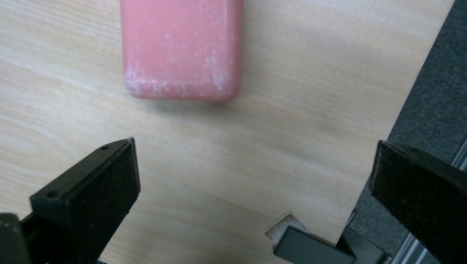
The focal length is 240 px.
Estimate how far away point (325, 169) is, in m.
0.14
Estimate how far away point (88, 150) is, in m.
0.15
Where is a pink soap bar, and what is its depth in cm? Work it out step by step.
Location: (182, 33)
Edge pixels: (123, 50), (240, 50)
Size in pixels = 240 - 123 = 117 px
Real size: about 5.1 cm
Depth = focal length * real size / size in pixels = 240 * 5.1 / 117 = 10.5 cm
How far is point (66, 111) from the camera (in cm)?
14.4
